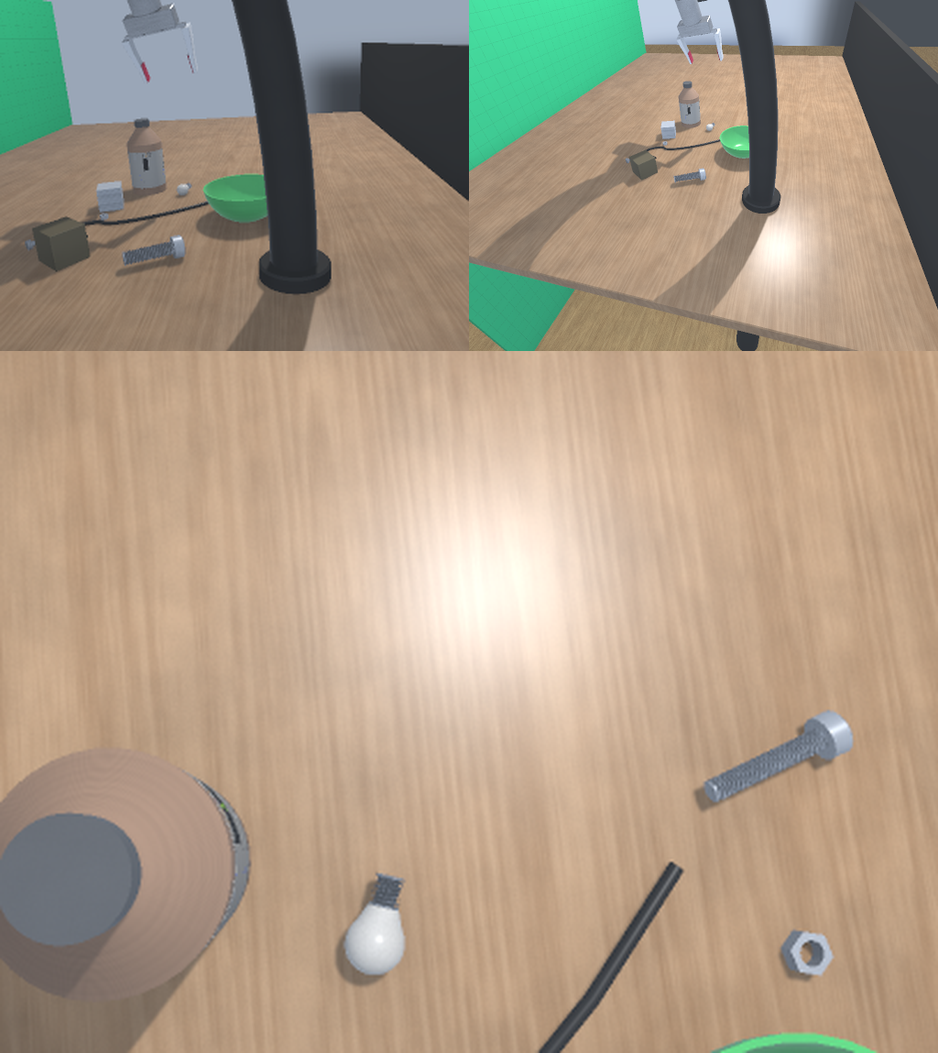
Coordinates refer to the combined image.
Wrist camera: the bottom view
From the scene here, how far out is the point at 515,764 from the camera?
0.38 metres

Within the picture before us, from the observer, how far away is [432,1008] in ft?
1.19

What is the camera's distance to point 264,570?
376 millimetres

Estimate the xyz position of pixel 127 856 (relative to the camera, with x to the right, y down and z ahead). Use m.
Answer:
(-0.079, 0.036, 0.211)

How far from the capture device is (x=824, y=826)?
0.40m

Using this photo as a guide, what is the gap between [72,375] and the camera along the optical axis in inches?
14.70

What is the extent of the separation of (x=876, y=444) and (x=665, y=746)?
0.584 ft

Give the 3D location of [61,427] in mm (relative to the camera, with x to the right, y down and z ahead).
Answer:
(-167, -112, 369)

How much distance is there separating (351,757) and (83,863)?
0.17m

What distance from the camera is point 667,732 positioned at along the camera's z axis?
39.7 centimetres

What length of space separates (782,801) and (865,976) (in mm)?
79

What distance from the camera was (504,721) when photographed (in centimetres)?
38.5

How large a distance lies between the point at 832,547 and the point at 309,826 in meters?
0.26

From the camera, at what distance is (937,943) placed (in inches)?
15.92
